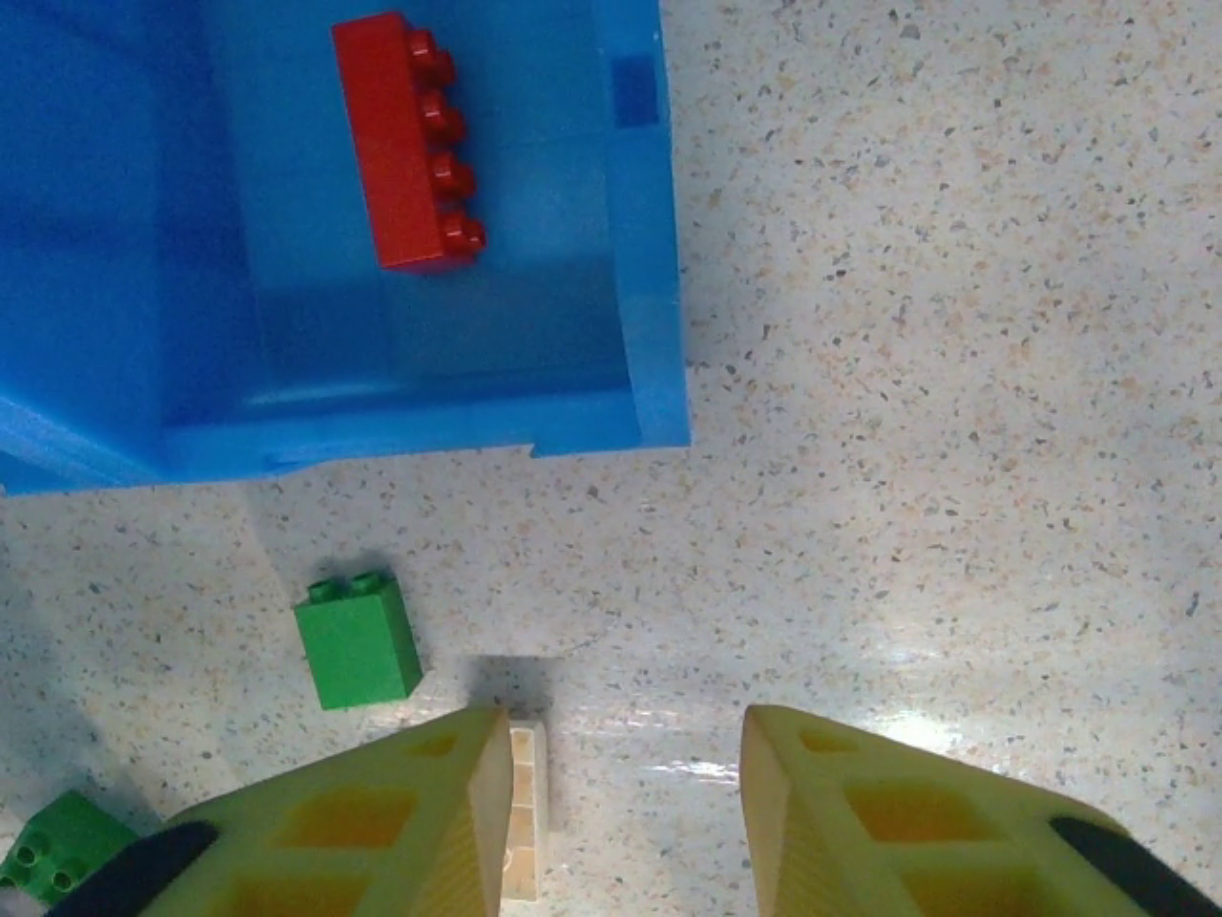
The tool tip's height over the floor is 153 millimeters.
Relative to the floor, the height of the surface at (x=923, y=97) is 0 millimeters.
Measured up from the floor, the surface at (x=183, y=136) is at 22 millimeters.
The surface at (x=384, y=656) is 15 millimeters above the floor.
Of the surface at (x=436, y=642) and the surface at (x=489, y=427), the surface at (x=436, y=642) is lower.
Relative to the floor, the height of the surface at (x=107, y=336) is 67 millimeters.
